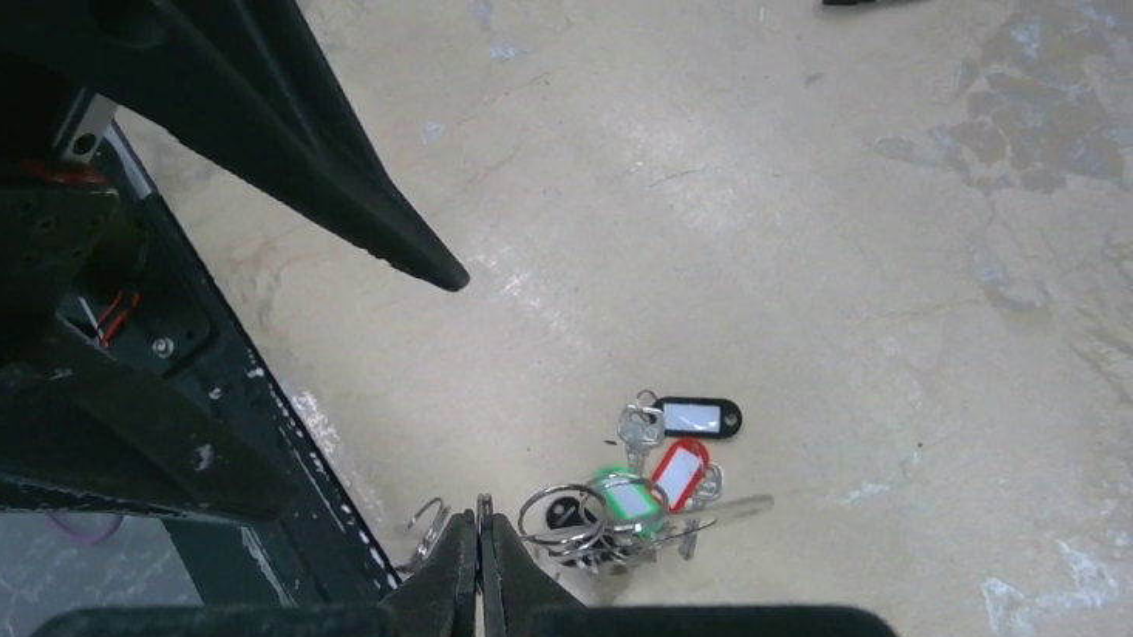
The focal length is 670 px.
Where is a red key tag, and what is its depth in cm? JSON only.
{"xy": [683, 464], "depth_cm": 36.4}
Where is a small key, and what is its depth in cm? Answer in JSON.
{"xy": [643, 418], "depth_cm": 37.5}
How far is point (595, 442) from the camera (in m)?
0.38
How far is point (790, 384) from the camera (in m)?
0.36
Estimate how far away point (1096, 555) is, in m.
0.31
